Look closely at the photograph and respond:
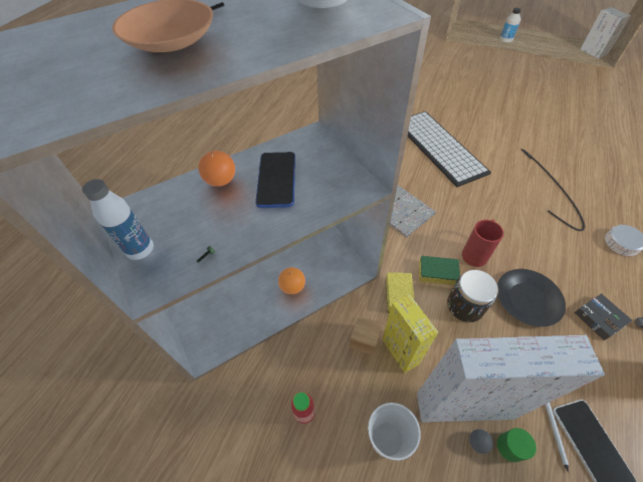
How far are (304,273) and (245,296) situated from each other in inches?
6.31

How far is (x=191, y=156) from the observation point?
1.253 m

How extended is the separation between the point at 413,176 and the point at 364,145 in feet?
1.679

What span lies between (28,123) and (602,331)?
108.1 cm

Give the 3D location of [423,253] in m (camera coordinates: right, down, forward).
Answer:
(0.276, 0.034, 0.994)

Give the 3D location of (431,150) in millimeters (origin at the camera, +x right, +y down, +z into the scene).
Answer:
(363, -300, 1213)

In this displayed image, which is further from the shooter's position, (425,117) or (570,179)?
(425,117)

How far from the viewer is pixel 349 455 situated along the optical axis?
720 mm

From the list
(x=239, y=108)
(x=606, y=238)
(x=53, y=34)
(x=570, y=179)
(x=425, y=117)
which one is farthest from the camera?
(x=239, y=108)

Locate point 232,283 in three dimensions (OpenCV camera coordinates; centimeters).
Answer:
(-22.8, 10.9, 94.1)

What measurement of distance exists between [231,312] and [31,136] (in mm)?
625

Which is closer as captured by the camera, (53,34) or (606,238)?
(53,34)

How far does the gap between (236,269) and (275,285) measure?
0.338 metres

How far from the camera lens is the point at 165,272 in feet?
1.982

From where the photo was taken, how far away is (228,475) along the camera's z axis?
0.706m

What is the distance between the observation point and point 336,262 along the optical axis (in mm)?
970

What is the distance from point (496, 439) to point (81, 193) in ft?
2.955

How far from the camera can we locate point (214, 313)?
2.930ft

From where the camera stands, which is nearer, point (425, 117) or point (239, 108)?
point (425, 117)

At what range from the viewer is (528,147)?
1.234m

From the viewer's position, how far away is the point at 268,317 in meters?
0.883

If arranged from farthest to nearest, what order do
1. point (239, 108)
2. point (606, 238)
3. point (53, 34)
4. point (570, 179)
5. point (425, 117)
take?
point (239, 108) → point (425, 117) → point (570, 179) → point (606, 238) → point (53, 34)

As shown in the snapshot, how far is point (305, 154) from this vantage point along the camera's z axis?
0.766 metres
